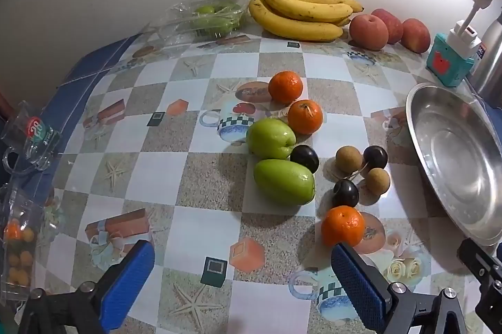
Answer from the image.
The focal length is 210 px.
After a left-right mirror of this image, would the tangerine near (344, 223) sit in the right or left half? left
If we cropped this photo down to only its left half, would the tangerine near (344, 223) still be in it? no
